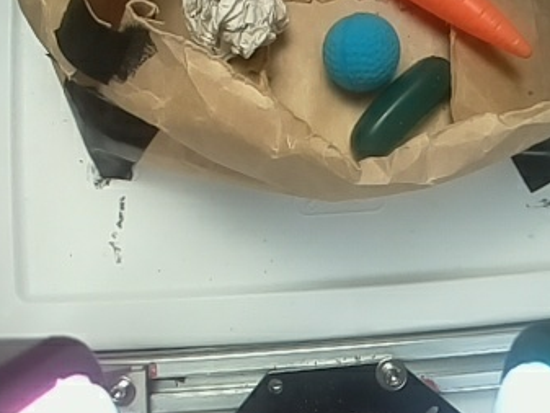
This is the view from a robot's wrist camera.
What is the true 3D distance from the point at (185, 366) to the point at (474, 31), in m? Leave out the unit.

0.23

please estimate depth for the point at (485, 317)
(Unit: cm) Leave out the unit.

28

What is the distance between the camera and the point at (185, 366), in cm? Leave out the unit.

29

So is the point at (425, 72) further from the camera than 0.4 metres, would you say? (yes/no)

No.

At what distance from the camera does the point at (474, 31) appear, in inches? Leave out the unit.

11

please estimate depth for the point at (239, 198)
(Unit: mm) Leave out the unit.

293

